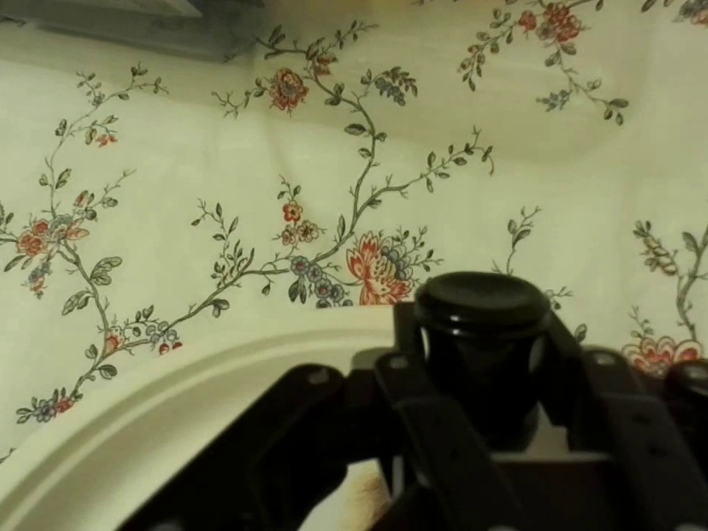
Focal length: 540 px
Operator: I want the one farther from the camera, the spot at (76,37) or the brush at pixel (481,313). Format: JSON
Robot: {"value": "spot at (76,37)"}
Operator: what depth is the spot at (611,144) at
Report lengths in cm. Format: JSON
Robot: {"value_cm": 22.9}
